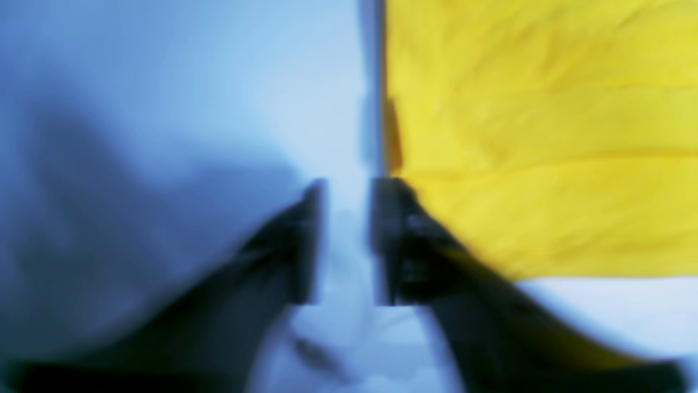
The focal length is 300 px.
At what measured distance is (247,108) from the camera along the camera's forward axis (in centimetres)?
18.3

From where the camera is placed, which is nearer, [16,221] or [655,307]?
[655,307]

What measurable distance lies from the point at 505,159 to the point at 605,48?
7.3cm

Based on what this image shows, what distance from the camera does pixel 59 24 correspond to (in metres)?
0.190

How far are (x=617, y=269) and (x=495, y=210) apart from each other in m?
0.068

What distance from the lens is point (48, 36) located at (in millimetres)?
191

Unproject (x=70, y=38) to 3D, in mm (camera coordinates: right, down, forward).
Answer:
(-188, -106, 191)

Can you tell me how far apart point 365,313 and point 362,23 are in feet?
0.555

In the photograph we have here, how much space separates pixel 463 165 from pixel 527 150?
34 mm

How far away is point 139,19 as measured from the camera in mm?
186

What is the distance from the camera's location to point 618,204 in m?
0.152

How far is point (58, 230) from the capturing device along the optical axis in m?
0.205

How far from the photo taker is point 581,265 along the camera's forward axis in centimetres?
15.6

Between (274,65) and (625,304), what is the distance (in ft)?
0.770

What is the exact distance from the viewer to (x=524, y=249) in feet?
0.531

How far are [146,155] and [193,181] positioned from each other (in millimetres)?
37

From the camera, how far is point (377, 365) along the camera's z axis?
0.585 feet

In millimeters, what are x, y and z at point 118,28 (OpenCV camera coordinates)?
(-152, -111, 188)

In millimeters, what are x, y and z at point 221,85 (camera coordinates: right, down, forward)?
(-83, -71, 184)
